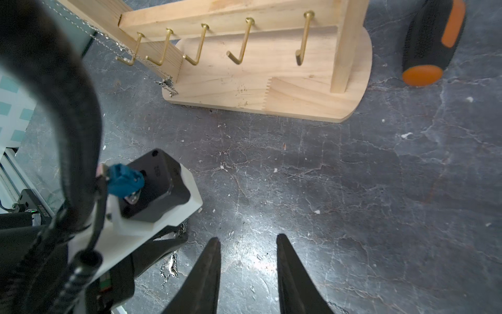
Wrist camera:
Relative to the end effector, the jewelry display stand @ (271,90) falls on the right.
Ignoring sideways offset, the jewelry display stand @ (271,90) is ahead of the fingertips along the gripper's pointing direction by 5.3 inches.
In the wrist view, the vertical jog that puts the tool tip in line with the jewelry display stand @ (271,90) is 2.3 inches up.
